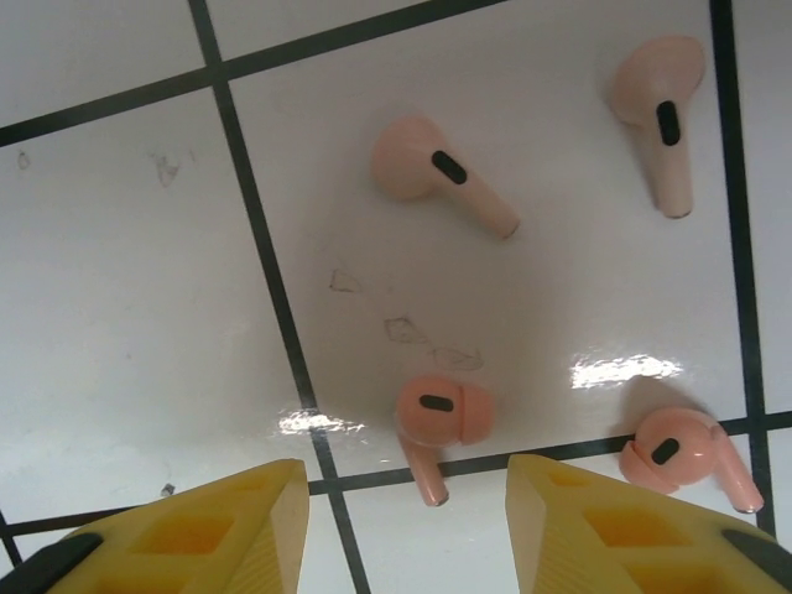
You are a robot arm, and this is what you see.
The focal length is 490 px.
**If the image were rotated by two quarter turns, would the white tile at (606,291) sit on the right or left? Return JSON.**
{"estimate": "left"}

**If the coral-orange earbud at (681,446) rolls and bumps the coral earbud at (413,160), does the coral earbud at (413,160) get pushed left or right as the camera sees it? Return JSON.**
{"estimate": "left"}

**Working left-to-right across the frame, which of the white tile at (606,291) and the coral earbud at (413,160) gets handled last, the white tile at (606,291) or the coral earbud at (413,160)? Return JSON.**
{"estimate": "the white tile"}

